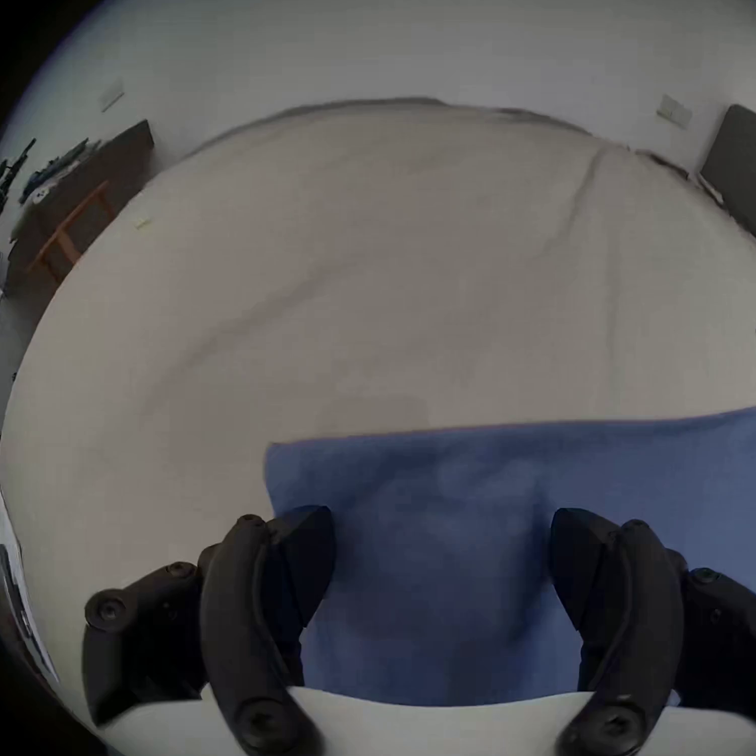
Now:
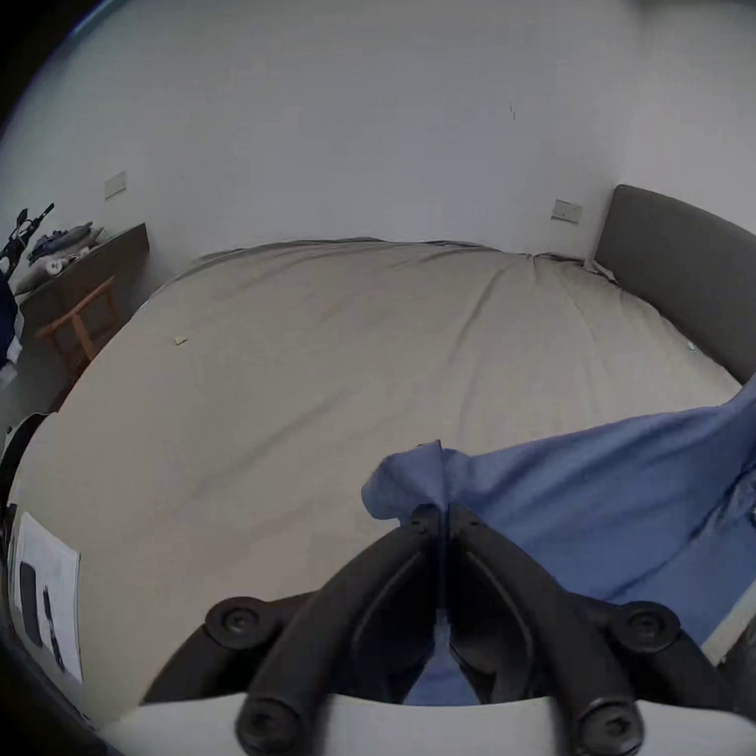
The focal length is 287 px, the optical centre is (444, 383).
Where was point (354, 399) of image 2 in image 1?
[359, 272]
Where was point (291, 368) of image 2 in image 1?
[255, 224]
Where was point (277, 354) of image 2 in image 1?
[244, 207]
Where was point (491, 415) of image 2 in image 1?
[667, 350]
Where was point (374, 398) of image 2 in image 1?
[409, 273]
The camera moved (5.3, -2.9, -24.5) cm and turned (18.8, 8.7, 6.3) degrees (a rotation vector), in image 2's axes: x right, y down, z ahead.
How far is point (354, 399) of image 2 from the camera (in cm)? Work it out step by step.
Match in image 1: (359, 272)
Lens distortion: too large to triangulate
Estimated depth ≈ 40.5 cm
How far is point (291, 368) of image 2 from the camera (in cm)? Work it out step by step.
Match in image 1: (255, 224)
Lens distortion: too large to triangulate
Estimated depth ≈ 43.6 cm
